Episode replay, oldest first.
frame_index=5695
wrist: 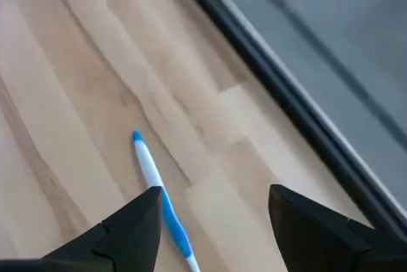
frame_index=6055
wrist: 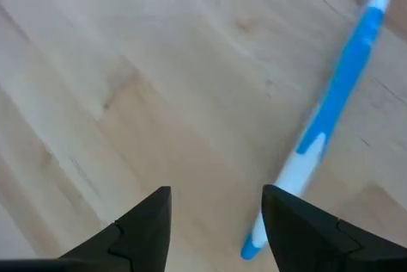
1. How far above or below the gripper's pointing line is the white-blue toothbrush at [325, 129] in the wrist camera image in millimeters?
24 up
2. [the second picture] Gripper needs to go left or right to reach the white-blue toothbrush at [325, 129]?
right
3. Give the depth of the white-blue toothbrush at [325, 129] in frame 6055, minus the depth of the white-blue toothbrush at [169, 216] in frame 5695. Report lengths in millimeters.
-117
